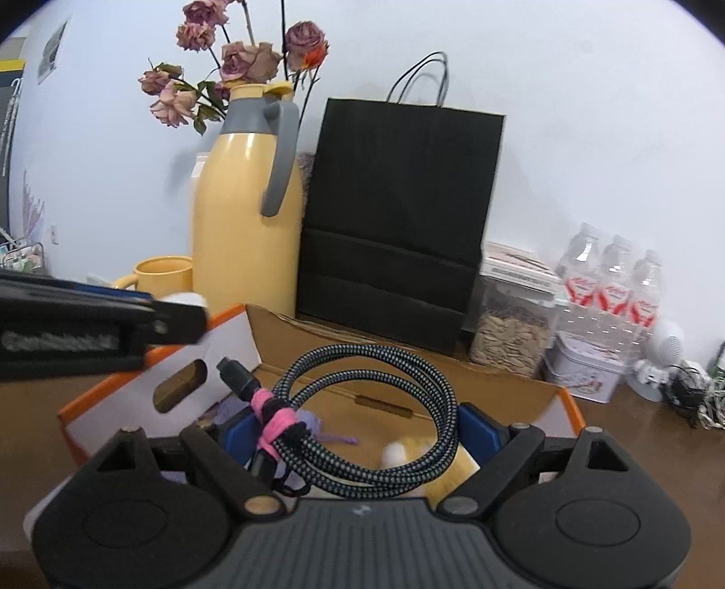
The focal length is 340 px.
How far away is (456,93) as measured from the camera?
0.425 meters

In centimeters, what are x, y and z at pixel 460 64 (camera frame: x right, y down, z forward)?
(15.6, -42.0, 40.2)

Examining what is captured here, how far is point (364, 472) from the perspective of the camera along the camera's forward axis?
10.8cm

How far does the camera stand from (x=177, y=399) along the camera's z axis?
23.8 centimetres

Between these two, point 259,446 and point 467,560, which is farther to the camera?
point 259,446

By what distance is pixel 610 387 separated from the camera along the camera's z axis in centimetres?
37.5

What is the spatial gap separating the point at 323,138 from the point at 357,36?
24.6cm

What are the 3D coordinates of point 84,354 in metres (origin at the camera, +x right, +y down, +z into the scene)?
(-0.074, 0.007, 0.067)

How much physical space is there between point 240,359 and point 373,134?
33.4cm

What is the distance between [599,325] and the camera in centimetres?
42.5

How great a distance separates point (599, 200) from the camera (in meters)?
0.408

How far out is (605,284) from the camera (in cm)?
40.9

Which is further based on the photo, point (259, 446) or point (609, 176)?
point (609, 176)

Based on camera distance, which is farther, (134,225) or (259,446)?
(134,225)

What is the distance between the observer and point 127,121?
64.7cm

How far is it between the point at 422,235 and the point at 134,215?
0.802m

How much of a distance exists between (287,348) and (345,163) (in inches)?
10.55

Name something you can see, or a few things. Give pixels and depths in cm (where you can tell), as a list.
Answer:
- yellow plush toy (408,453)
- box (499,385): 29.1 cm
- coiled braided cable (367,408)
